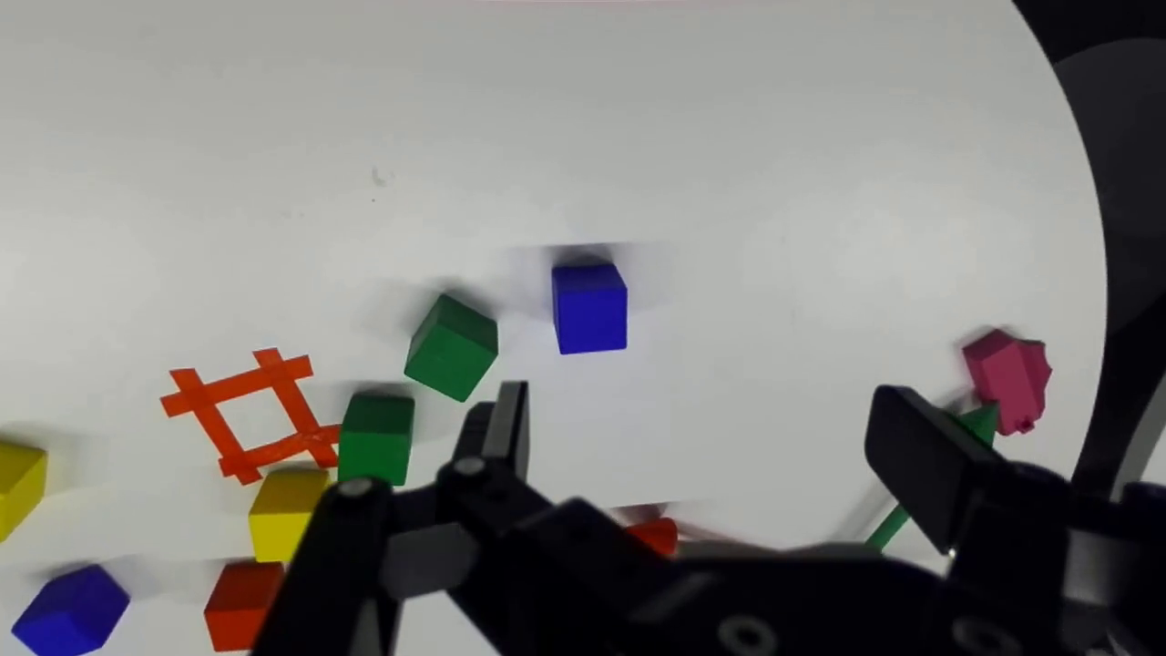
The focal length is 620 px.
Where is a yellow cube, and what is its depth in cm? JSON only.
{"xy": [291, 515], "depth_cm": 47.7}
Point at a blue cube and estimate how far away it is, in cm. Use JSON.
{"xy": [590, 310], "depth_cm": 43.9}
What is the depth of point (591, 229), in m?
0.466
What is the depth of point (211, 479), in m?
0.513
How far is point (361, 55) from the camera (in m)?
0.396
